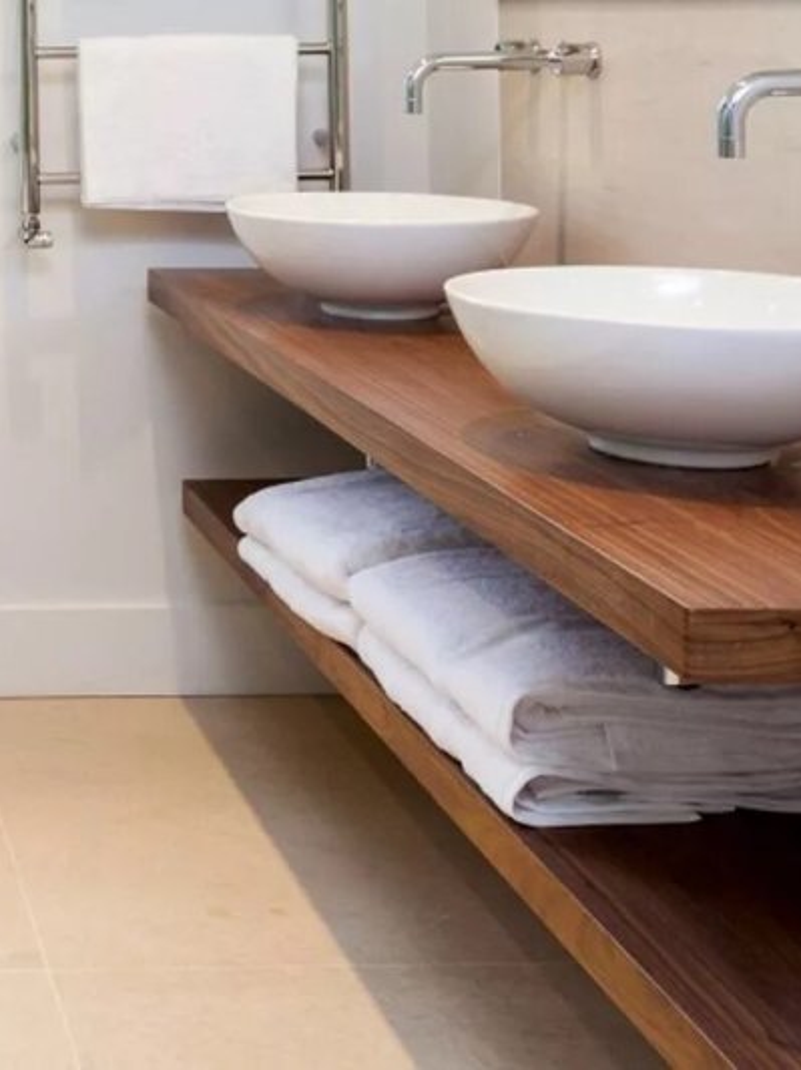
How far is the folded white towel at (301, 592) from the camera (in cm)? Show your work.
Opposite edges: (237, 550), (357, 636)
True size ~ 18.2 cm
Apparent size = sqrt((357 - 237)**2 + (636 - 550)**2) = 148 px
Focal length ~ 2200 px
Depth = focal length * true size / apparent size = 2200 * 18.2 / 148 = 270.5 cm
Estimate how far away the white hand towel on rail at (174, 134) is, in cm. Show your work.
Opposite edges: (78, 122), (297, 122)
True size ~ 34.5 cm
Apparent size = 297 - 78 = 219 px
Depth = focal length * true size / apparent size = 2200 * 34.5 / 219 = 346.6 cm
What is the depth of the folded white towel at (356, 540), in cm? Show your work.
Opposite edges: (234, 510), (477, 541)
True size ~ 30.2 cm
Apparent size = sqrt((477 - 234)**2 + (541 - 510)**2) = 245 px
Depth = focal length * true size / apparent size = 2200 * 30.2 / 245 = 271.2 cm
